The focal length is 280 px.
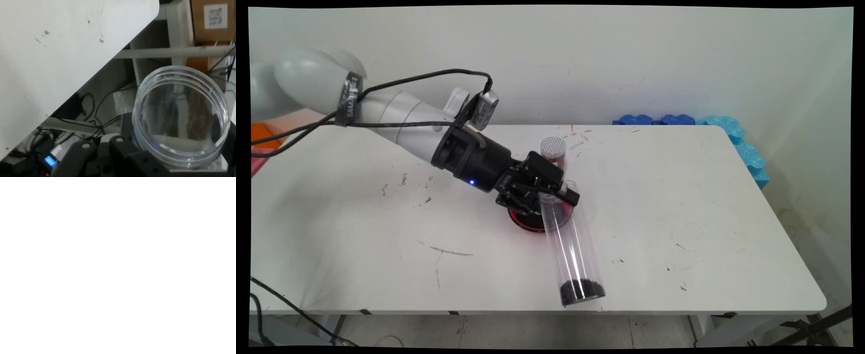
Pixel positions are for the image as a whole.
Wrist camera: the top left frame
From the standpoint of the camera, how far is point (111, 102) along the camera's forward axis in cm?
149.9

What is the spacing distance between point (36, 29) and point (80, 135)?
96.6cm

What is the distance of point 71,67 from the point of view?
1.438ft

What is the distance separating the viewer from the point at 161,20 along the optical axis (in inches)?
53.96

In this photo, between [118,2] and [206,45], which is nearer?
[118,2]

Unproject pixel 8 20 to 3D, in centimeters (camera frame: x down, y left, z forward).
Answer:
(-8.2, 13.0, 34.1)

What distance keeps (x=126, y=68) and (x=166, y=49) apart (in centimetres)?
50.1

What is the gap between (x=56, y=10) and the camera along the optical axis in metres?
0.404

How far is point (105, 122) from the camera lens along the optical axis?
1.457 meters

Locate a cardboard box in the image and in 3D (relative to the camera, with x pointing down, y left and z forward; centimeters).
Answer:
(213, 13), at (-31.3, -40.2, 116.3)

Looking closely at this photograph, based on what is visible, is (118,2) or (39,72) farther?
(118,2)

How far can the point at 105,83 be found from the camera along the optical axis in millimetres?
1436

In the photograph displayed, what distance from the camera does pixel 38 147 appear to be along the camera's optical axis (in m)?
1.063

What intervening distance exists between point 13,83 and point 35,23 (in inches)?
3.34

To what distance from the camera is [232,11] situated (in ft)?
3.661

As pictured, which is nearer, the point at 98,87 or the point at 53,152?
the point at 53,152

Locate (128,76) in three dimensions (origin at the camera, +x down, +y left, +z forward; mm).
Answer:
(-72, -62, 1624)

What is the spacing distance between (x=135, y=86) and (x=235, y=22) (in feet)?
2.121
